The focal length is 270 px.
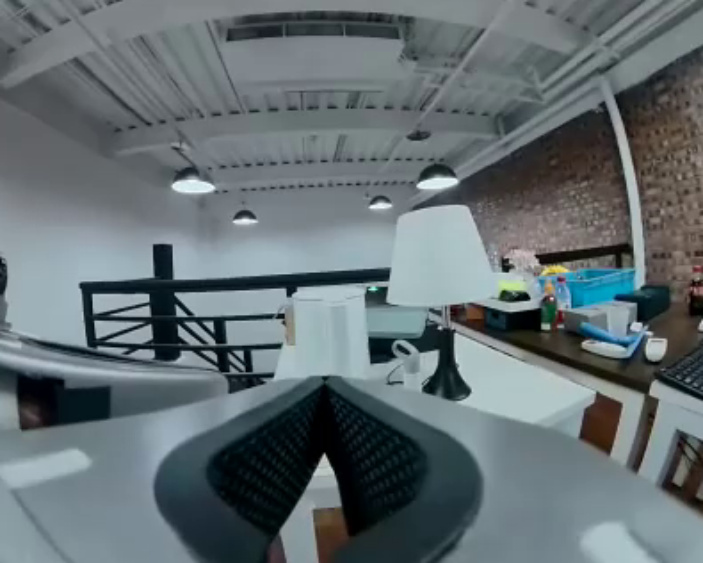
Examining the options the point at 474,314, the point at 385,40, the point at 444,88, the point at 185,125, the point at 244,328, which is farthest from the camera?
the point at 244,328

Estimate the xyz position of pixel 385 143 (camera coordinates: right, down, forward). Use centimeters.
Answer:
(57.0, -219.6, 394.8)

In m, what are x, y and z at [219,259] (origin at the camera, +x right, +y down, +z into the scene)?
(-2.447, -0.377, 4.646)

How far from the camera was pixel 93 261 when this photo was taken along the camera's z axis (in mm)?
2356

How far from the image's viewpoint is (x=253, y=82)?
184.6 cm

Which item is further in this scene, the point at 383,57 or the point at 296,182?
the point at 296,182

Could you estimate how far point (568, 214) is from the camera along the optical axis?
258.0 centimetres

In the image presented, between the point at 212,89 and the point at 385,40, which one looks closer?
the point at 385,40

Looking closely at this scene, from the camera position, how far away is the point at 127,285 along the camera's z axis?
53.65 inches

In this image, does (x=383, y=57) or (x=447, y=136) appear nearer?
(x=383, y=57)

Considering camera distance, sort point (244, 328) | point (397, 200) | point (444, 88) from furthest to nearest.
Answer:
point (397, 200), point (244, 328), point (444, 88)

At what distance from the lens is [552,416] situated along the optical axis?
0.38 m

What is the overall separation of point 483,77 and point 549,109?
0.99m

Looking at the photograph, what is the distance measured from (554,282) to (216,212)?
17.086 feet

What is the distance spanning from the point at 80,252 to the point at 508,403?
3.74 meters

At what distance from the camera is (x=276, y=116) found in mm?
2787

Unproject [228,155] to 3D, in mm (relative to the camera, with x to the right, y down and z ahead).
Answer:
(-2009, -2031, 3821)

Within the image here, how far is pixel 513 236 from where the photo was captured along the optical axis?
11.573 feet

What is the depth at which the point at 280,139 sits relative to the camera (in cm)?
350.8

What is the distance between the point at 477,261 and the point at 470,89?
2836 mm

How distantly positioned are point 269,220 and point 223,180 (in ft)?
3.66

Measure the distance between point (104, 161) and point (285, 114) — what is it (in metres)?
2.39

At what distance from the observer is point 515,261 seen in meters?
1.44
